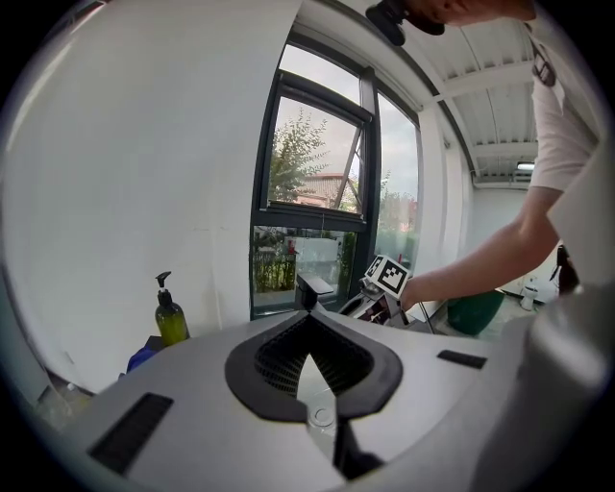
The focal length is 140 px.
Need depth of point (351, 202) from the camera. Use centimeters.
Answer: Measured from the camera, point (351, 202) is 96.2 centimeters away.
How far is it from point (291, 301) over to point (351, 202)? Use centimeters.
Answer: Taking depth into account, point (291, 301) and point (351, 202) are 82.1 centimeters apart.
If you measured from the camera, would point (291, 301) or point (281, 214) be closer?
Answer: When point (291, 301) and point (281, 214) are compared by distance to the camera, the closer is point (281, 214).
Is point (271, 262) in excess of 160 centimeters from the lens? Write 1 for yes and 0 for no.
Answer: 0
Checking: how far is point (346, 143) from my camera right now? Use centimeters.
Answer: Along the camera's viewing axis, point (346, 143) is 89.2 centimeters out.
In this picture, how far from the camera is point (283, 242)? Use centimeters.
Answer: The image puts point (283, 242) at a depth of 90.4 centimeters.
